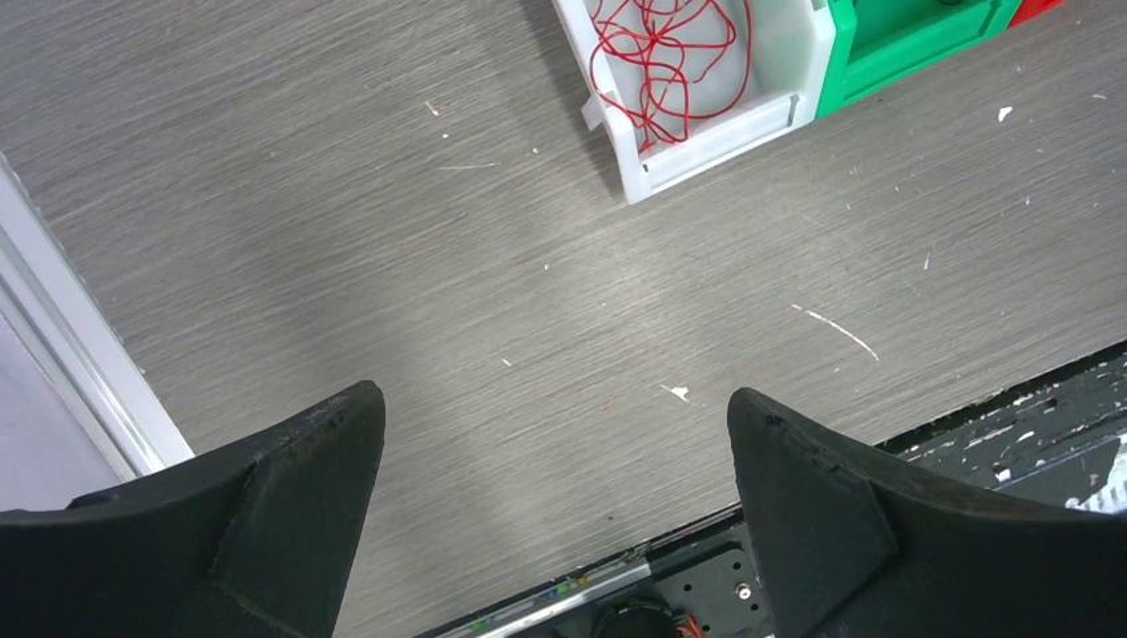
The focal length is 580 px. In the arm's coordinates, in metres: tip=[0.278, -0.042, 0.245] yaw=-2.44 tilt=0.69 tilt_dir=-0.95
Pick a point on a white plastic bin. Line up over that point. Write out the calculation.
White plastic bin: at (804, 49)
Going straight down, the gripper lands at: (536, 285)
Offset right in the picture ≈ 0.138 m
Offset up in the picture ≈ 0.129 m
Picture right, in the arm's axes = (cos(yaw), sin(yaw)) = (cos(-2.44), sin(-2.44)) = (-0.764, -0.645)
Picture up, in the arm's axes = (-sin(yaw), cos(yaw)) = (0.645, -0.764)
Move = offset right × picture right + offset up × picture up = 0.138 × (-0.764, -0.645) + 0.129 × (0.645, -0.764) = (-0.022, -0.188) m
New position = tip + move = (0.278, -0.042) + (-0.022, -0.188) = (0.256, -0.230) m
Distance to move = √((-0.022)² + (-0.188)²) = 0.189 m
Lined up before moving (within 0.02 m)? 0.189 ≥ 0.02, so no
